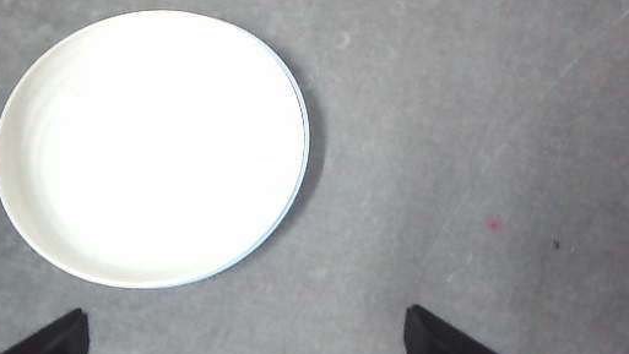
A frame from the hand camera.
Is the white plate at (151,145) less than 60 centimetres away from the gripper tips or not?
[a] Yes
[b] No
[a] Yes

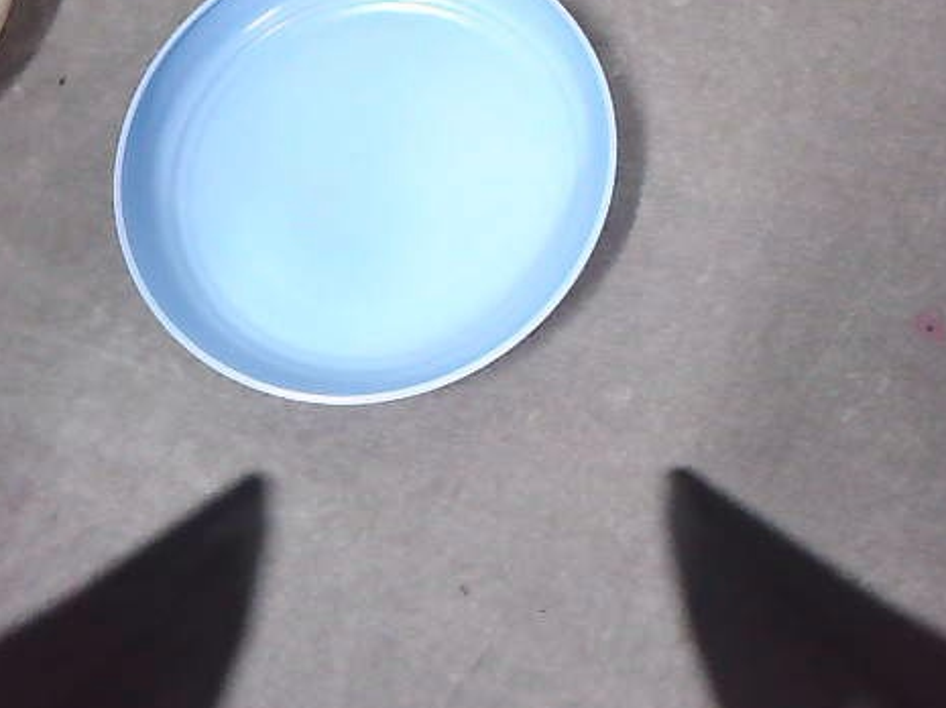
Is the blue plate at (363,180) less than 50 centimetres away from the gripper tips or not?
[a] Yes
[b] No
[a] Yes

